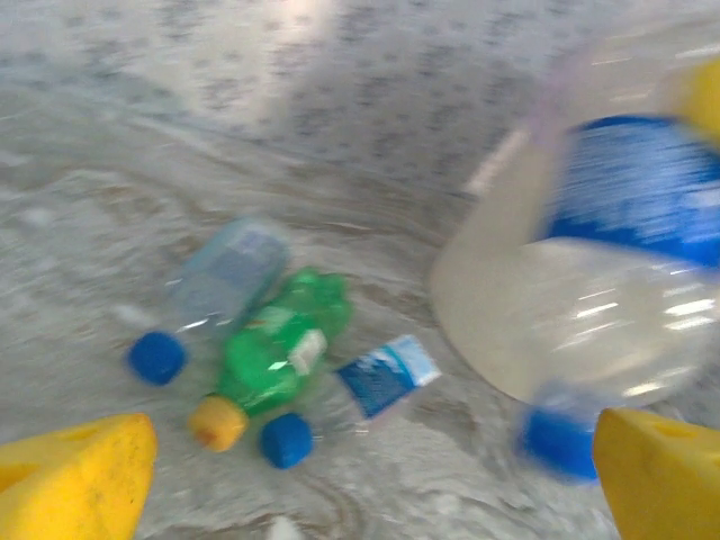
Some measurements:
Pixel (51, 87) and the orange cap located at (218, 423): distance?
39.6 cm.
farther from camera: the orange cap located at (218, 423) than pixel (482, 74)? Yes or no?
No.
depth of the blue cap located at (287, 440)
26.6 cm.
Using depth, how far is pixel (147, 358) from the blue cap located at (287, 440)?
9.6 cm.
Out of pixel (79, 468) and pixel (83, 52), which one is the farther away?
Pixel (83, 52).
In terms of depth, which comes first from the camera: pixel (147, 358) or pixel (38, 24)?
Pixel (147, 358).
